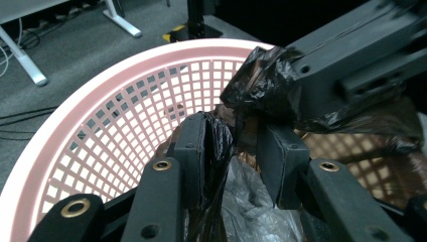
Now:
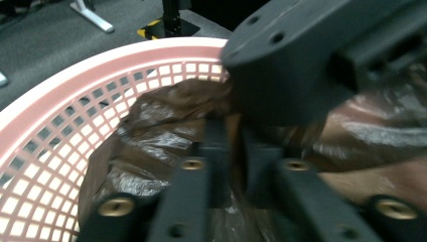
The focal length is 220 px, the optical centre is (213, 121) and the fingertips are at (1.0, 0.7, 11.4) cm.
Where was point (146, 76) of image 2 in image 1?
[180, 71]
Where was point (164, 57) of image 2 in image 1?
[195, 56]
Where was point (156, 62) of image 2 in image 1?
[188, 59]
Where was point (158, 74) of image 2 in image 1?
[189, 70]
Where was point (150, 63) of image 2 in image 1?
[183, 60]
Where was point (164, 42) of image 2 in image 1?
[195, 43]
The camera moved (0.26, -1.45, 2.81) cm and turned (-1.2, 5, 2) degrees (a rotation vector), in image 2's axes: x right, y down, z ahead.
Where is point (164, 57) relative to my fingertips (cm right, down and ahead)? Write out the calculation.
Same point in image 1: (195, 56)
Lens distortion: small
With the camera's turn undone = (195, 56) rotated by (1.2, -5, -2) degrees = (173, 51)
Disparity in x = 173 - 164 = 9 px, too small to triangulate
Depth by eye ≈ 19.4 cm
Right of the camera = (x - centre x) * depth / focal length = (164 - 213) * 19.4 / 220 = -4.3 cm
Down from the camera = (y - centre y) * depth / focal length = (57 - 121) * 19.4 / 220 = -5.6 cm
Offset = (right, down, depth) - fingertips = (-4.3, -5.6, 19.4) - (1.0, 0.7, 11.4) = (-5.3, -6.3, 8.0) cm
Between the fingers? no
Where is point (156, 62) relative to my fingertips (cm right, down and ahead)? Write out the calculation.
Same point in image 1: (188, 59)
Lens distortion: small
With the camera's turn undone = (188, 59) rotated by (1.2, -5, -2) degrees = (166, 54)
Disparity in x = 166 - 156 = 10 px
Pixels from centre = 166 - 213 = -47 px
Depth = (focal length * move right - pixels from centre * move ahead) / disparity = (220 * 0.26 - (-47) * 2.81) / 10 = (57.2 - (-132.07)) / 10 = 189.27 / 10 = 18.9 cm
Right of the camera = (x - centre x) * depth / focal length = (156 - 213) * 18.9 / 220 = -4.9 cm
Down from the camera = (y - centre y) * depth / focal length = (62 - 121) * 18.9 / 220 = -5.1 cm
Offset = (right, down, depth) - fingertips = (-4.9, -5.1, 18.9) - (1.0, 0.7, 11.4) = (-5.9, -5.8, 7.5) cm
Between the fingers? no
